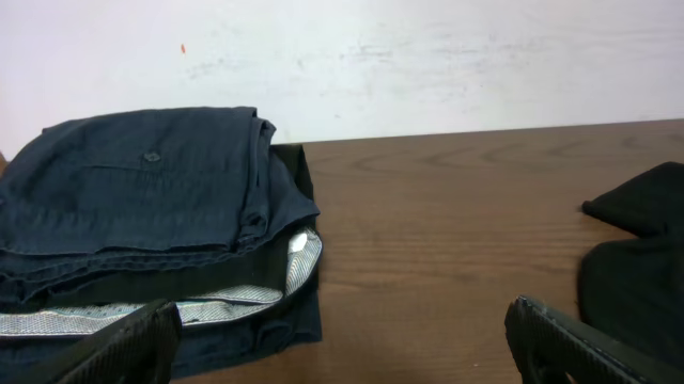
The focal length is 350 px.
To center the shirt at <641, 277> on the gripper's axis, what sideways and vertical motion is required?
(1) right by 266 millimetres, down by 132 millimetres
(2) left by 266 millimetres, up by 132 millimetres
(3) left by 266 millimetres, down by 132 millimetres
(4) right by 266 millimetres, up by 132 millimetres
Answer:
(1)
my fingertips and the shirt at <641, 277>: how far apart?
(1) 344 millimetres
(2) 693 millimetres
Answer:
(1)
